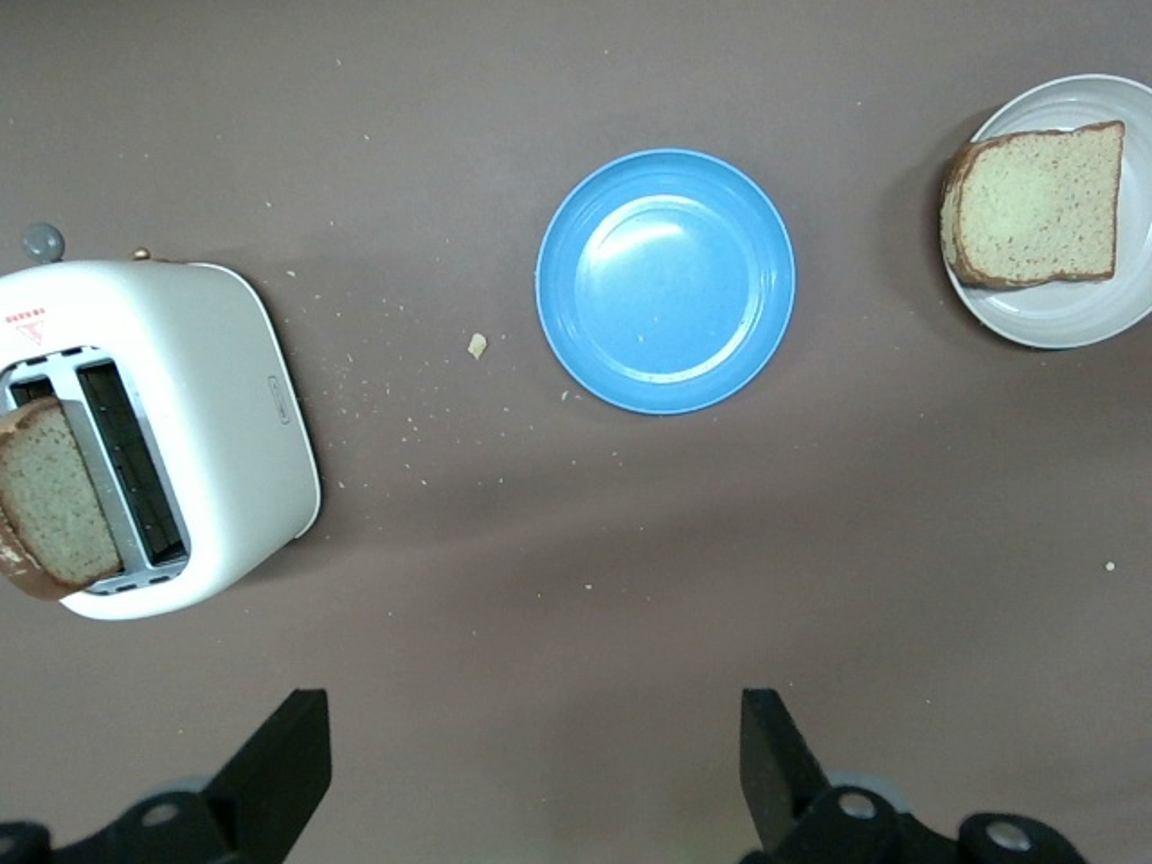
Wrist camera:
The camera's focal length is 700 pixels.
How wide is the blue plate, so I know how far to open the claw? I need it in cm.
=> 19.9 cm
Set the gripper width for the bread slice at [1030, 197]: how wide is it? I need it in cm.
=> 13.7 cm
Which is further into the scene, the toaster or the blue plate?
=> the blue plate
